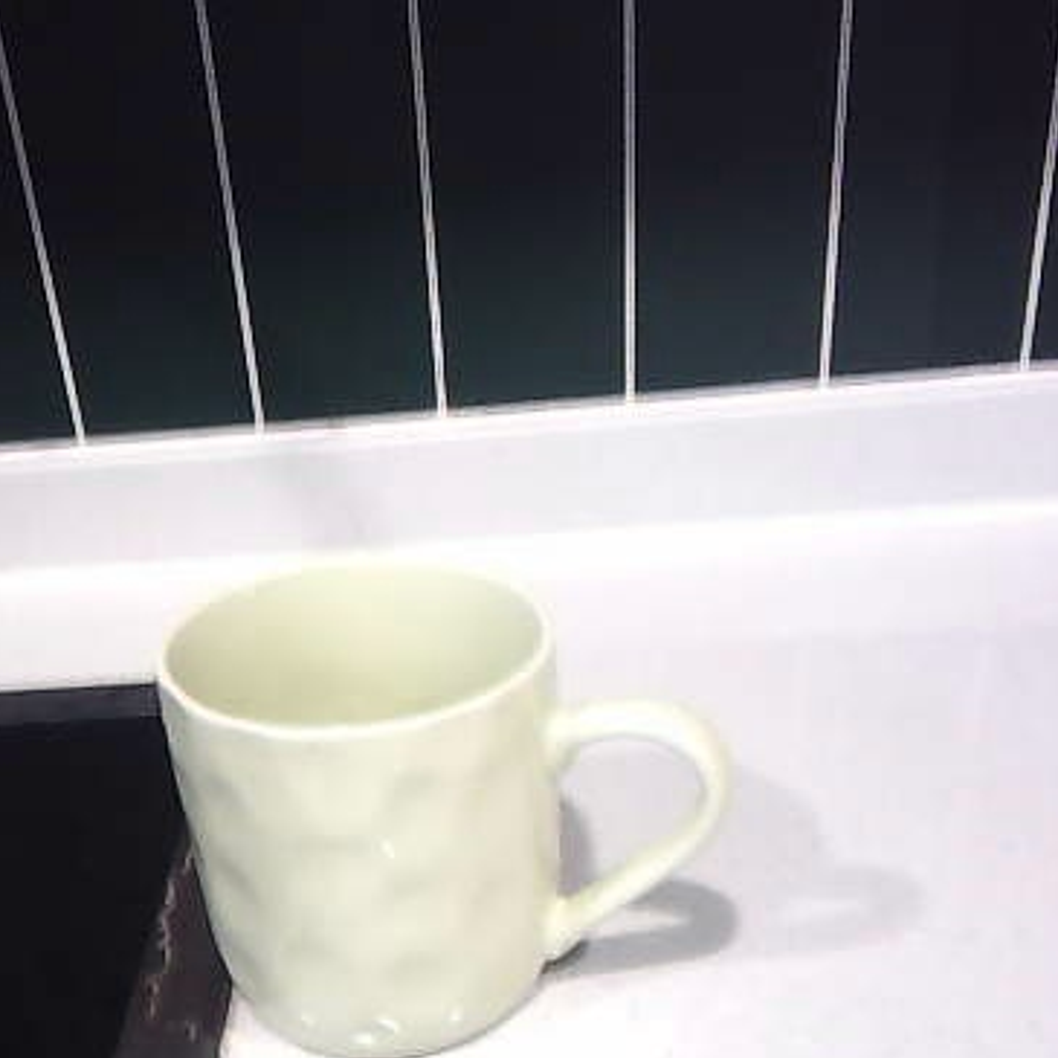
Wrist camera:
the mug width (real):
0.105 m
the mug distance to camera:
0.257 m
